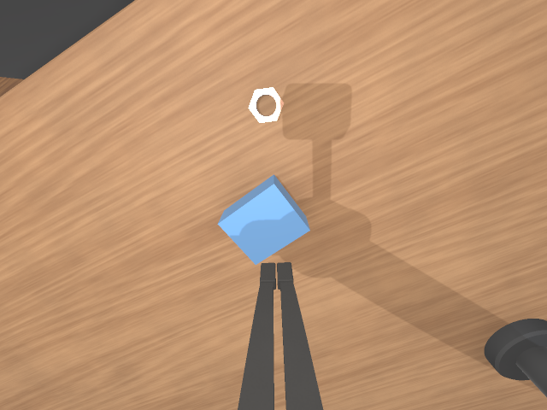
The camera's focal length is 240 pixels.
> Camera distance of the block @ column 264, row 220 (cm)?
21.9 cm, roughly.
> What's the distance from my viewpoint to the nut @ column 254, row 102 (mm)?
It's about 199 mm away.
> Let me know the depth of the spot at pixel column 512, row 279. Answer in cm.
Estimated at 28.2 cm.
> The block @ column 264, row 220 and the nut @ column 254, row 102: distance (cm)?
Best guess: 10.0 cm.
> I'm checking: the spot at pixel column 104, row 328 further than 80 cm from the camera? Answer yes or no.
no
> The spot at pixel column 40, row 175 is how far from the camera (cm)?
23.6 cm, roughly.
